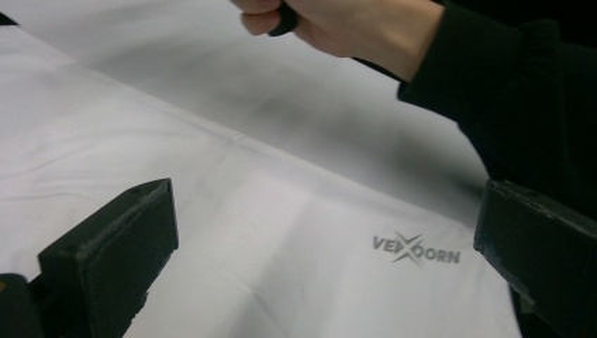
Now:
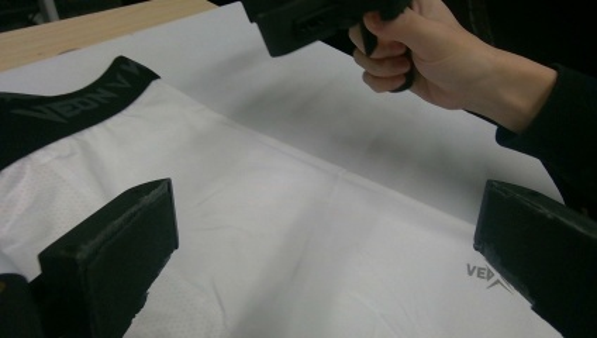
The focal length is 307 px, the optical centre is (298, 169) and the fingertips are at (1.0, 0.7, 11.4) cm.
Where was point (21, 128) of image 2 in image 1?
out of view
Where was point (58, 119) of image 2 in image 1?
out of view
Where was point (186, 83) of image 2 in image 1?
[45, 30]
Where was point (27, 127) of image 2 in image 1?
out of view
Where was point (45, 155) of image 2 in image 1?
out of view
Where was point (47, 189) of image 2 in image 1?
out of view
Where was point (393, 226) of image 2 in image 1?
[291, 195]
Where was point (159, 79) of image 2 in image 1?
[15, 26]
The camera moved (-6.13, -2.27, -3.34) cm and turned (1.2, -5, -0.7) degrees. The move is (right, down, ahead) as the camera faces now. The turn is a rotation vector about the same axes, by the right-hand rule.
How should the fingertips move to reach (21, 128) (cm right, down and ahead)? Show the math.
In image 1: out of view, so can't triangulate
Estimated depth ≈ 17.4 cm
Right of the camera ≈ -15.9 cm
Down from the camera ≈ -2.3 cm
Offset = (right, down, depth) - fingertips = (-15.9, -2.3, 17.4) - (1.0, 0.7, 11.4) = (-16.9, -3.0, 6.0) cm
If I closed now, would that point be between the fingertips? no
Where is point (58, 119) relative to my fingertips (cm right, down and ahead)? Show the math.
In image 1: out of view, so can't triangulate
Estimated depth ≈ 19.2 cm
Right of the camera ≈ -15.2 cm
Down from the camera ≈ -3.2 cm
Offset = (right, down, depth) - fingertips = (-15.2, -3.2, 19.2) - (1.0, 0.7, 11.4) = (-16.2, -3.9, 7.8) cm
If I closed now, would that point be between the fingertips? no
